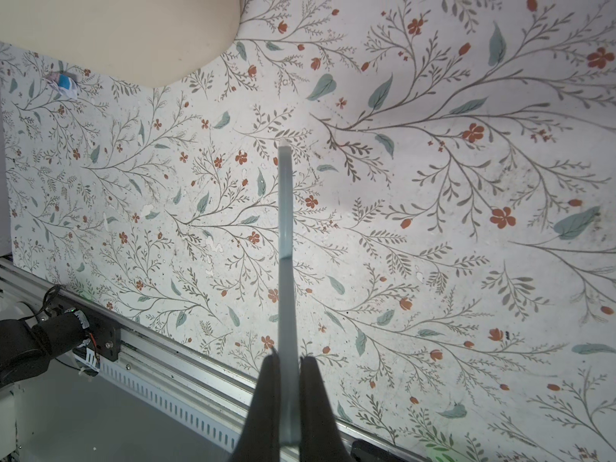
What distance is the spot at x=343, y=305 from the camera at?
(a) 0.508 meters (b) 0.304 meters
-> (b)
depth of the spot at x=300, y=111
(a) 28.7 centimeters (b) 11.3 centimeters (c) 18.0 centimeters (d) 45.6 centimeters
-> (a)
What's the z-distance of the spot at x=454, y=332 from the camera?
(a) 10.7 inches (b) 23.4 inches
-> (a)
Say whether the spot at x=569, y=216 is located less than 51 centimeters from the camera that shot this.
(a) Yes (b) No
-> (a)
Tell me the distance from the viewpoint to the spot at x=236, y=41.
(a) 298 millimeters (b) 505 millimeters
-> (a)
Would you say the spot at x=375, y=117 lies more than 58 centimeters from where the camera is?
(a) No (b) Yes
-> (a)
